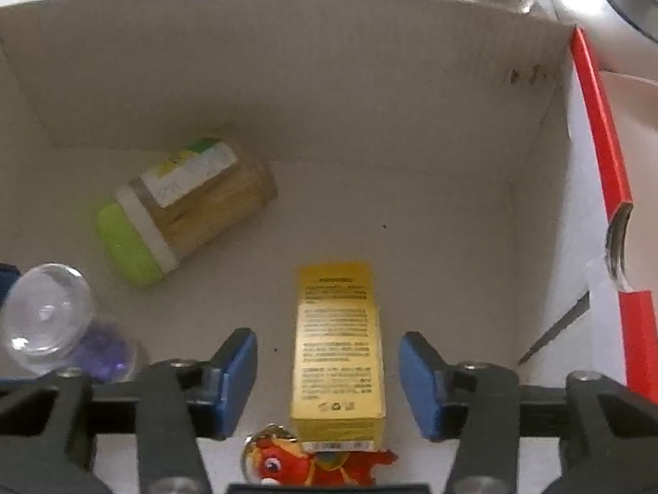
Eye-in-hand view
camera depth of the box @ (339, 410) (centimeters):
16.3
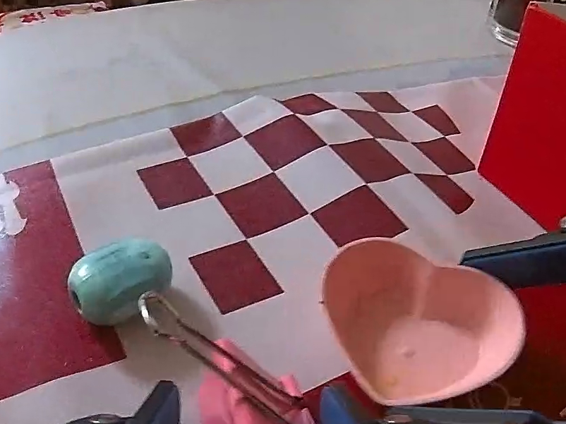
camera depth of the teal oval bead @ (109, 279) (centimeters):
17.9
